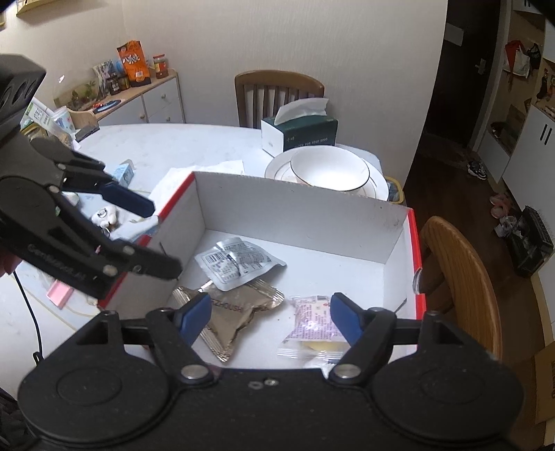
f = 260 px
depth of point (444,118) (cm):
211.1
depth of point (469,121) (cm):
200.8
depth of point (357,241) (cm):
33.0
depth of point (87,205) (cm):
44.8
depth of point (363,359) (cm):
6.1
